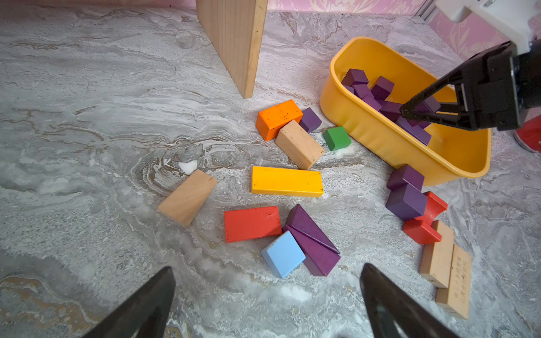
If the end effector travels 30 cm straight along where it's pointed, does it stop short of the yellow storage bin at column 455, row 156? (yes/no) no
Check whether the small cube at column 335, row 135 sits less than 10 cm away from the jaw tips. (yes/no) no
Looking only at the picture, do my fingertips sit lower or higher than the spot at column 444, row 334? The fingertips are higher in the picture.
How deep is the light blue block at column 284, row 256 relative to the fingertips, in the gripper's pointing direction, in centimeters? 6 cm in the pointing direction.
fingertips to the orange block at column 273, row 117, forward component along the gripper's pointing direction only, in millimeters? 192 mm or so.
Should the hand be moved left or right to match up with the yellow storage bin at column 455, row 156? I'd say right.
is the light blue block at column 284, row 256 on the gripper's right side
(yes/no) yes
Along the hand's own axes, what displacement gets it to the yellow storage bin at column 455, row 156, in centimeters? It's 30 cm to the right, 4 cm down and 21 cm forward.
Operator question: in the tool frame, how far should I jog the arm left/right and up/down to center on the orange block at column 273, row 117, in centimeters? The in-plane displacement from the gripper axis to the orange block at column 273, row 117 amounts to 1 cm to the right and 3 cm up.
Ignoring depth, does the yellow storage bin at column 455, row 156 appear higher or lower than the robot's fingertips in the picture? In the picture, the yellow storage bin at column 455, row 156 appears higher than the robot's fingertips.
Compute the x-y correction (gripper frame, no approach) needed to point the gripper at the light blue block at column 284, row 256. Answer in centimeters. Aligning the claw with the light blue block at column 284, row 256 in the gripper's frame takes 2 cm to the right and 7 cm down.
